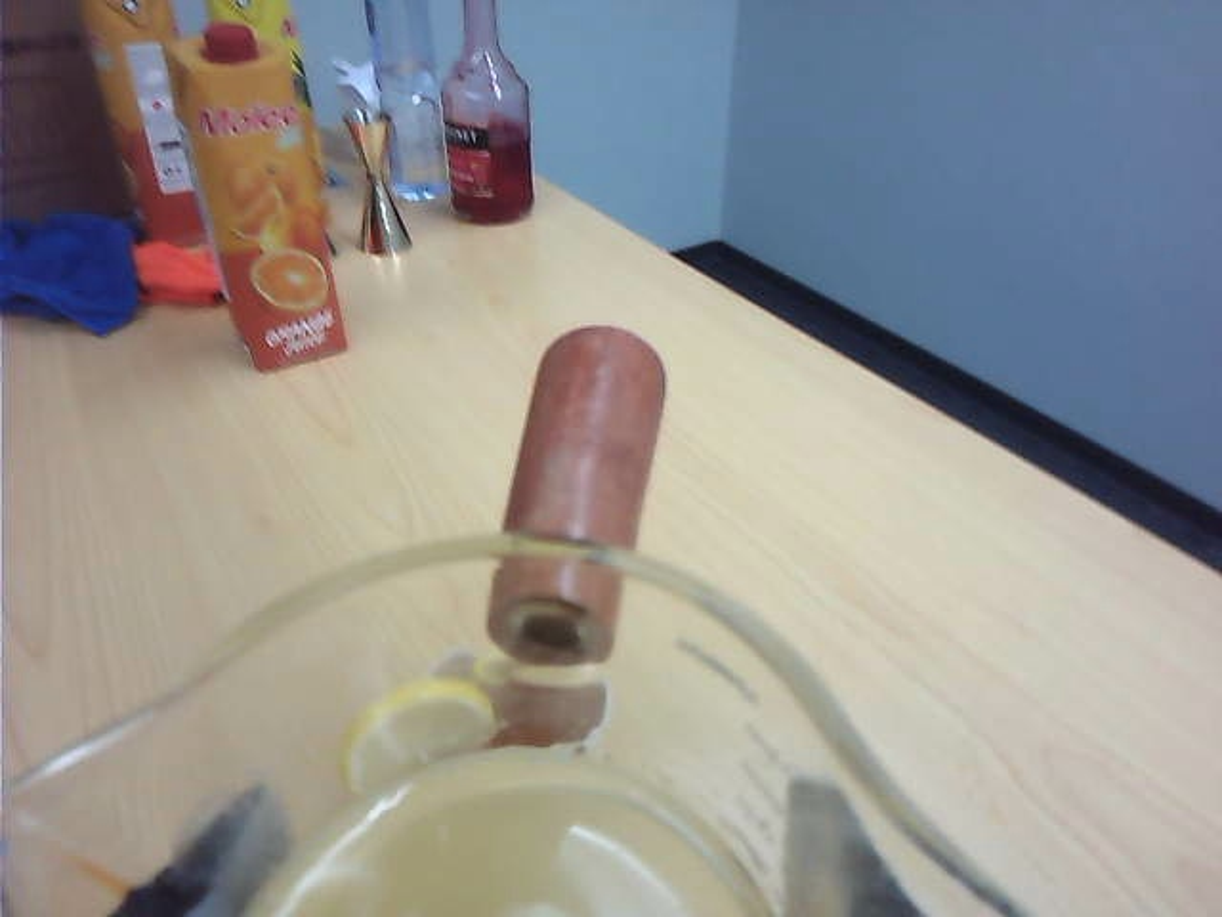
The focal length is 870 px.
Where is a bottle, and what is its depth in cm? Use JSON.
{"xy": [485, 96], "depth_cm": 82.3}
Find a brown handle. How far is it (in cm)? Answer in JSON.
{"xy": [600, 383], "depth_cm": 10.7}
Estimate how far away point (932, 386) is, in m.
1.874
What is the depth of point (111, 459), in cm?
57.9
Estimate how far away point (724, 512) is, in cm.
54.5
